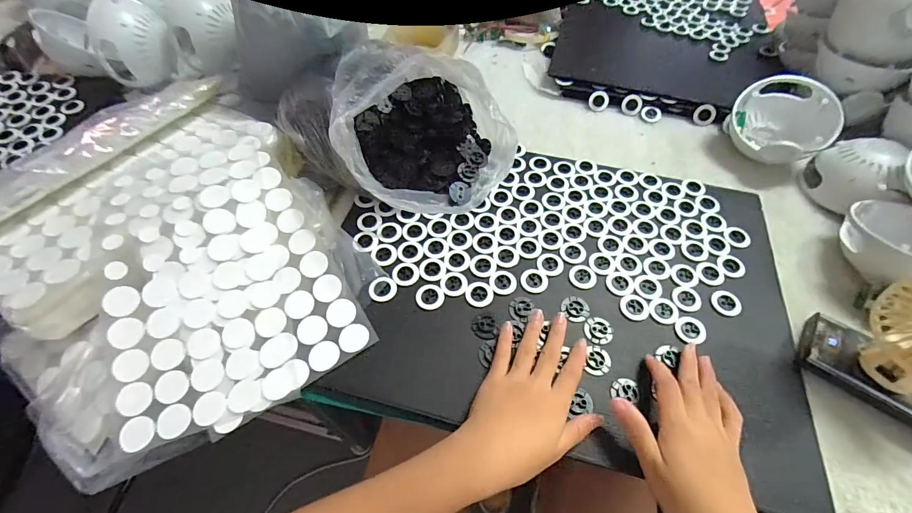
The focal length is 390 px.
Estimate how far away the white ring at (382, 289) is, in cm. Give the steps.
Endpoints: (368, 289), (397, 289)
Actual size ≈ 3.1 cm
Size in the image = 397 - 368 = 29 px
Depth = focal length × actual size / size in the image = 390 × 3.1 / 29 = 41.7 cm
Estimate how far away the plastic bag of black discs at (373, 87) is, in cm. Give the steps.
Endpoints: (328, 131), (515, 131)
Actual size ≈ 21.4 cm
Size in the image = 515 - 328 = 187 px
Depth = focal length × actual size / size in the image = 390 × 21.4 / 187 = 44.6 cm
